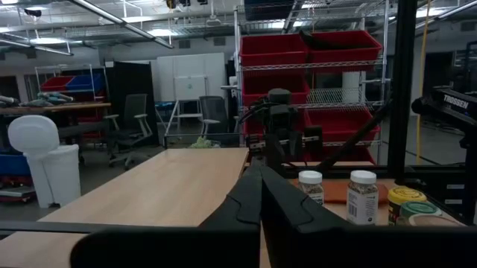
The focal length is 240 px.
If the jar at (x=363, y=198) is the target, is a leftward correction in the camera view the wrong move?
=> yes
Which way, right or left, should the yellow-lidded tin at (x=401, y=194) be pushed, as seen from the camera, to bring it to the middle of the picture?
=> left
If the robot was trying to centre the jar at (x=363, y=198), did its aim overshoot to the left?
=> yes
